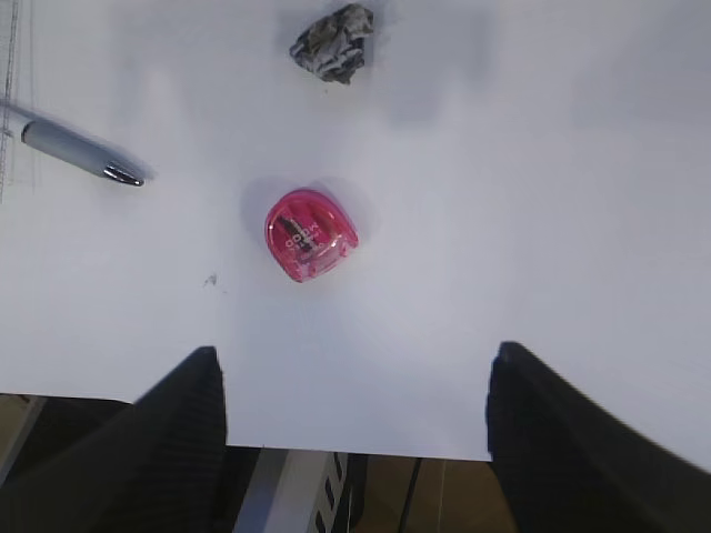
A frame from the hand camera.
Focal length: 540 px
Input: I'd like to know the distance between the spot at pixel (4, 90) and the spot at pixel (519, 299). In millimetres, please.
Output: 263
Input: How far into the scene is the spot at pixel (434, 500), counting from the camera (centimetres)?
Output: 120.5
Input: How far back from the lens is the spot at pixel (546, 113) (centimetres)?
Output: 24.5
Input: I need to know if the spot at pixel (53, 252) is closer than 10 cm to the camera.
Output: no
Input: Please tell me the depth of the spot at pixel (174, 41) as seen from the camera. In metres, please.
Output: 0.246
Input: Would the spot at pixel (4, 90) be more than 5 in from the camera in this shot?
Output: yes
